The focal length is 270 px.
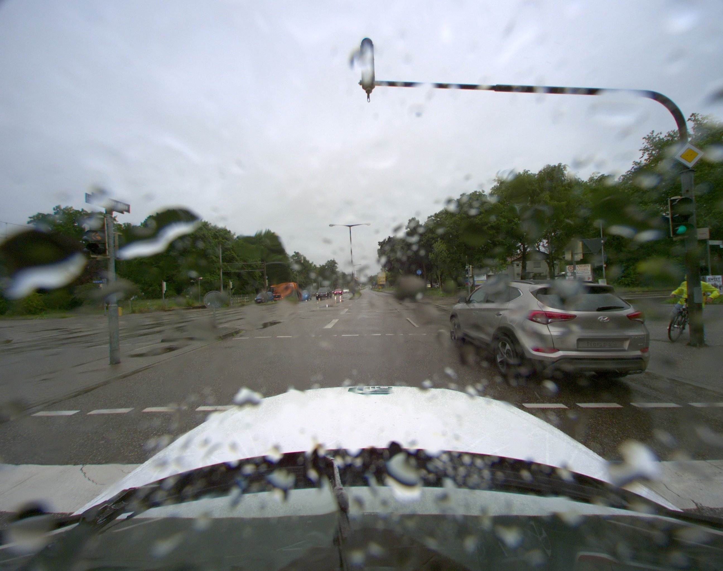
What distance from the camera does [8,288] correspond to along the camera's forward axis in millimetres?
3770

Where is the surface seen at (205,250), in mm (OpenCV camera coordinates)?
(-29485, -6093, 49457)

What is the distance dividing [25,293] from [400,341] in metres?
46.2

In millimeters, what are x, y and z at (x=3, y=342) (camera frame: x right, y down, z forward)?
(-5048, 809, 3765)

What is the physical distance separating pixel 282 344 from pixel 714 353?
9156mm

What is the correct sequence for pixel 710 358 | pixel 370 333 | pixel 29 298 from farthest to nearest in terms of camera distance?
pixel 29 298
pixel 370 333
pixel 710 358

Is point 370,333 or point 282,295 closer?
point 370,333

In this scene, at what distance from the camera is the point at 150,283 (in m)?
45.3

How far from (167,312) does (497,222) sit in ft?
141

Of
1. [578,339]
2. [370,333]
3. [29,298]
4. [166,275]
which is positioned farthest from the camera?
[166,275]

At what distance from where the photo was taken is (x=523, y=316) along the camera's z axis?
4.06m

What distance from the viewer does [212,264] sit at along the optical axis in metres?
51.5

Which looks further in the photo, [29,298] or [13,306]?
[29,298]

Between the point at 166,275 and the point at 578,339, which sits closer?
the point at 578,339

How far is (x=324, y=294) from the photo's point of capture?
41531 millimetres

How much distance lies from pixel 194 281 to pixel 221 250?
27.6 feet

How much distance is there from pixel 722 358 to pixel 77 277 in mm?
54676

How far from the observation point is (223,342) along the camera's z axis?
7.99 m

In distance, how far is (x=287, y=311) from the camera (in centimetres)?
1875

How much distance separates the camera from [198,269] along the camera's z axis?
162 ft

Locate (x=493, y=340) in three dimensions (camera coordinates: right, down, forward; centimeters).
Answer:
(234, 102, 497)

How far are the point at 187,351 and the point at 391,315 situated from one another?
8.64 m

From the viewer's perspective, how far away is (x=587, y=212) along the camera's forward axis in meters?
36.7
